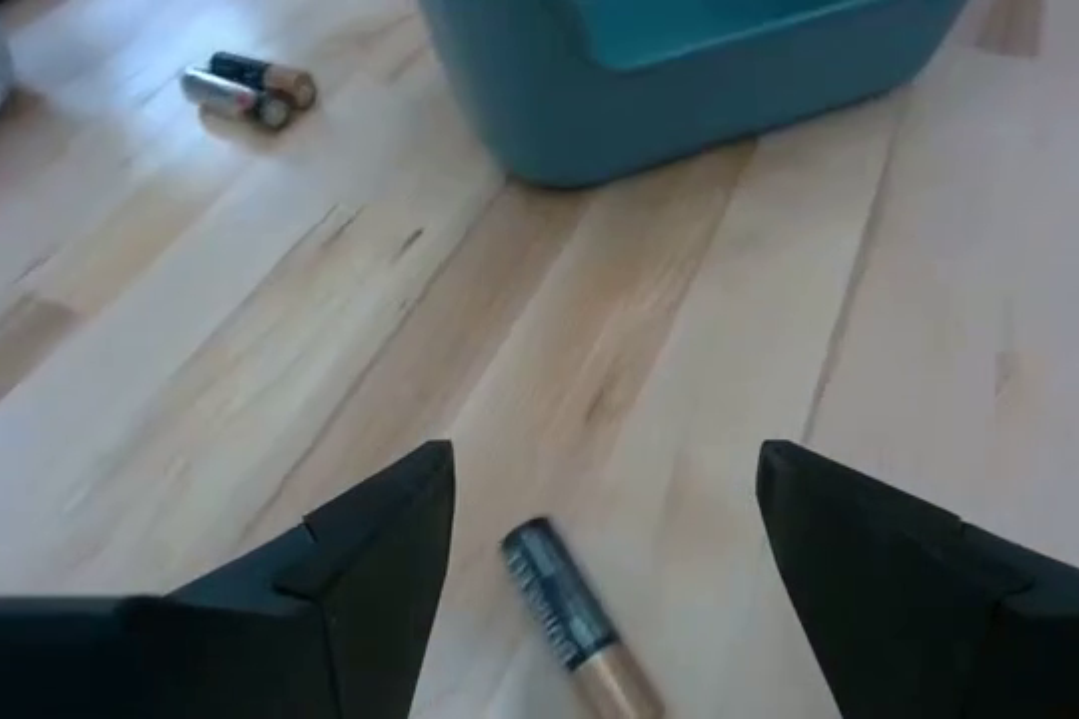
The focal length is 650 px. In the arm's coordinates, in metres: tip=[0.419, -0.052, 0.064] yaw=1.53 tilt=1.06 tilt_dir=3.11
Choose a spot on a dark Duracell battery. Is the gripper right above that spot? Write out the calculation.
Dark Duracell battery: at (584, 640)
Spot straight below the gripper: (595, 581)
Gap right in the picture ≈ -0.003 m
Gap up in the picture ≈ -0.013 m
Picture right, in the arm's axes = (cos(yaw), sin(yaw)) = (cos(1.53), sin(1.53)) = (0.041, 0.999)
Picture up, in the arm's axes = (-sin(yaw), cos(yaw)) = (-0.999, 0.041)
Move = gap right * picture right + gap up * picture up = -0.003 * (0.041, 0.999) + (-0.013) * (-0.999, 0.041) = (0.013, -0.004) m
Target = tip + move = (0.419, -0.052) + (0.013, -0.004) = (0.432, -0.056) m
Length of the move = sqrt(0.013^2 + (-0.004)^2) = 0.014 m
Lined up (within 0.02 m)? 0.014 < 0.02, so yes
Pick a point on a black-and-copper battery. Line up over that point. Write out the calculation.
Black-and-copper battery: at (246, 70)
Spot straight below the gripper: (595, 581)
Gap right in the picture ≈ -0.135 m
Gap up in the picture ≈ 0.210 m
Picture right, in the arm's axes = (cos(yaw), sin(yaw)) = (cos(1.53), sin(1.53)) = (0.041, 0.999)
Picture up, in the arm's axes = (-sin(yaw), cos(yaw)) = (-0.999, 0.041)
Move = gap right * picture right + gap up * picture up = -0.135 * (0.041, 0.999) + 0.210 * (-0.999, 0.041) = (-0.215, -0.126) m
Target = tip + move = (0.419, -0.052) + (-0.215, -0.126) = (0.204, -0.178) m
Length of the move = sqrt((-0.215)^2 + (-0.126)^2) = 0.249 m
Lined up already (within 0.02 m)? 0.249 >= 0.02, so no
